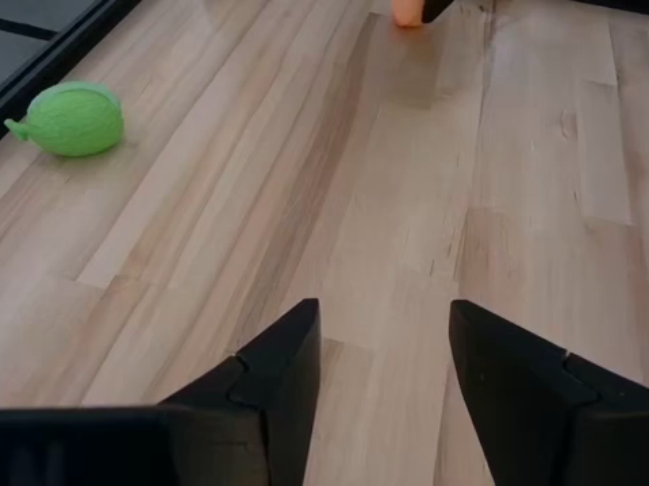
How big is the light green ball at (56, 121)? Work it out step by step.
True size ≈ 8.2 cm
Opposite edges: (11, 129), (120, 111)
Apparent size = sqrt((120 - 11)^2 + (129 - 111)^2) = 110 px
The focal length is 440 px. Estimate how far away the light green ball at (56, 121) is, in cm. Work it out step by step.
Distance = focal length * true size / apparent size = 440 * 8.2 / 110 = 32.8 cm
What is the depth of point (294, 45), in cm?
45.7
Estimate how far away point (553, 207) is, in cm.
35.7
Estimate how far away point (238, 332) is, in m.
0.281
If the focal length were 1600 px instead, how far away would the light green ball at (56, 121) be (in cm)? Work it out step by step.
Distance = focal length * true size / apparent size = 1600 * 8.2 / 110 = 119.3 cm
